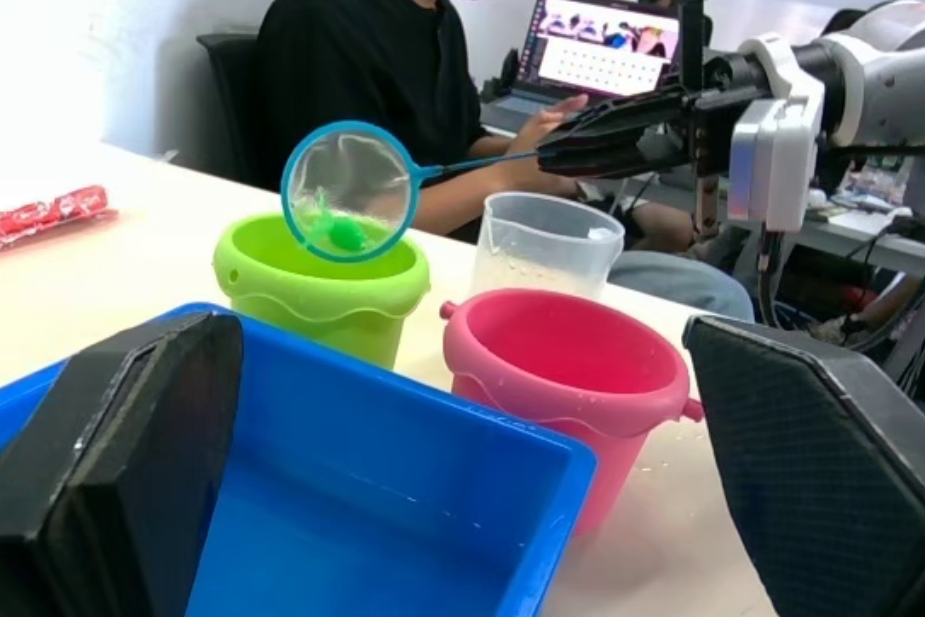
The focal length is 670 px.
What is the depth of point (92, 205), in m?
0.561
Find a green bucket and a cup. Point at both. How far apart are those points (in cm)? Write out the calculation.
Green bucket: at (351, 307), depth: about 31.3 cm
Cup: at (559, 362), depth: about 34.4 cm
Offset across the image: about 10.6 cm
Depth offset = 34.4 - 31.3 = 3.1 cm
Total distance = sqrt(offset across the image^2 + depth offset^2) = sqrt(10.6^2 + 3.1^2) = 11.0 cm
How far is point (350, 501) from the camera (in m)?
0.296
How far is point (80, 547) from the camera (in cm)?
5.8
